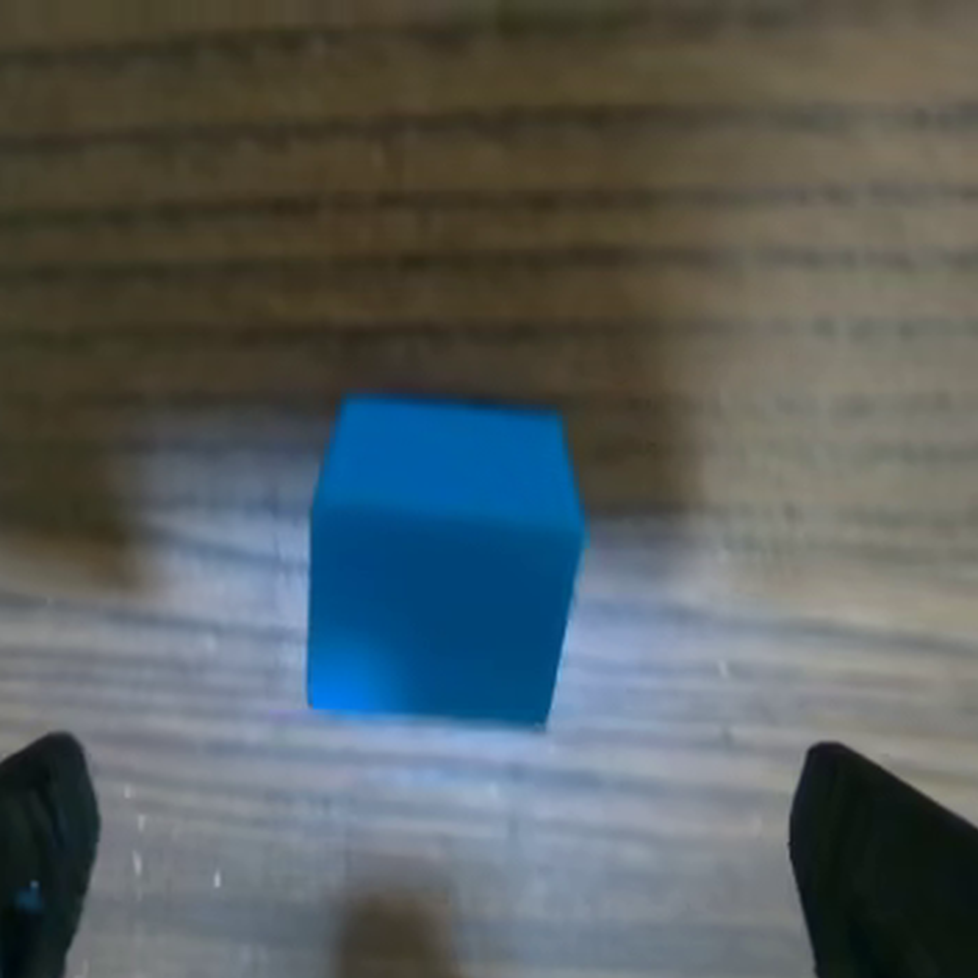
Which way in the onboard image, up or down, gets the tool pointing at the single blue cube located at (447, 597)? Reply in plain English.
For the fingers to point right at the single blue cube located at (447, 597), the wrist-cam view says move up.
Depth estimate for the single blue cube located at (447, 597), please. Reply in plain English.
The depth of the single blue cube located at (447, 597) is 9.1 centimeters.
